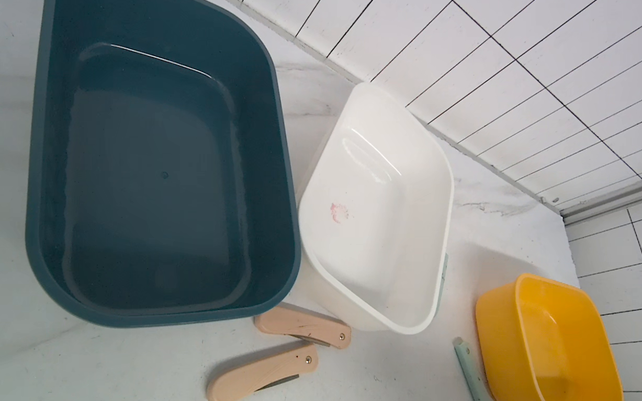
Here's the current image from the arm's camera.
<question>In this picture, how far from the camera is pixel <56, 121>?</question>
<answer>8.9 in</answer>
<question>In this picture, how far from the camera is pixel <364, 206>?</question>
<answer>16.6 in</answer>
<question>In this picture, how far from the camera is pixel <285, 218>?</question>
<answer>10.8 in</answer>
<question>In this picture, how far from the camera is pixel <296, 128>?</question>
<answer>15.9 in</answer>
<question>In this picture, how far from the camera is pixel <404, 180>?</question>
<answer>18.5 in</answer>
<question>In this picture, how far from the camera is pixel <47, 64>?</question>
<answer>8.0 in</answer>
